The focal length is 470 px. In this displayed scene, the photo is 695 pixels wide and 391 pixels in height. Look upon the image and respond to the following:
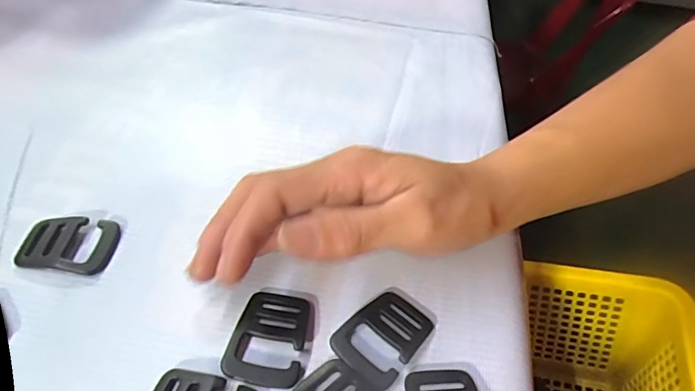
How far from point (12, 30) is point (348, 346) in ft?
1.192

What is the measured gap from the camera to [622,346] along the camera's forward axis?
1.127 ft

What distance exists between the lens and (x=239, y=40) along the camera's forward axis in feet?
1.261

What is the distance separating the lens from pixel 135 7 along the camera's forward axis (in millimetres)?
411

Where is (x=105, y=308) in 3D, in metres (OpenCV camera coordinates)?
(-0.111, 0.052, 0.214)

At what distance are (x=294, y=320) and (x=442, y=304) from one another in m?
0.072

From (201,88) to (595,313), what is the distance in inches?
12.82

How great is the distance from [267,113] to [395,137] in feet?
0.298

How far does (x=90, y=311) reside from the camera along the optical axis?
0.213 metres

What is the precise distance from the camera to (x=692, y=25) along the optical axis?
0.280 metres

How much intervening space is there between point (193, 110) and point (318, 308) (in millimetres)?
174

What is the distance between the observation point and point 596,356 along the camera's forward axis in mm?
359

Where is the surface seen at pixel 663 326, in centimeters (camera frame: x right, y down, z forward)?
(20.9, 8.6, 31.1)

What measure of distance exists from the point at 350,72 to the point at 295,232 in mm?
219

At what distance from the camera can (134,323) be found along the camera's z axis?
8.35 inches

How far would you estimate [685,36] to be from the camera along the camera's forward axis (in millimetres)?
276

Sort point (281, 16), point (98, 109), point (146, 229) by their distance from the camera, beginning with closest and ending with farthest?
point (146, 229)
point (98, 109)
point (281, 16)

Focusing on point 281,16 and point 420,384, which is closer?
point 420,384

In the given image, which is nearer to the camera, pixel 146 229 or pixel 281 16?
pixel 146 229

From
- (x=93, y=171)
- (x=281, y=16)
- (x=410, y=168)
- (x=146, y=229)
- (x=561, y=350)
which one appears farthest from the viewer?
(x=281, y=16)

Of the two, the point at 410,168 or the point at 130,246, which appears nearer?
the point at 410,168

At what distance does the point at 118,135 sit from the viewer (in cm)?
29.5

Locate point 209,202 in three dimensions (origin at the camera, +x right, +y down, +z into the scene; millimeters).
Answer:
(-77, 4, 263)
